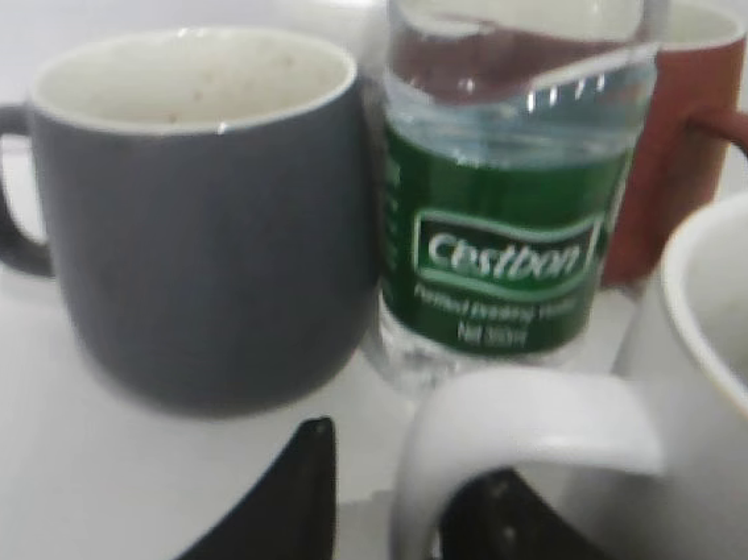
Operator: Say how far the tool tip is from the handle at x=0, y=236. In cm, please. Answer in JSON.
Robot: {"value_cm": 14.7}
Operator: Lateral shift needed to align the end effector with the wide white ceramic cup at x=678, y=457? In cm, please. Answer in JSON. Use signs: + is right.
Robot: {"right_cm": 3.4}
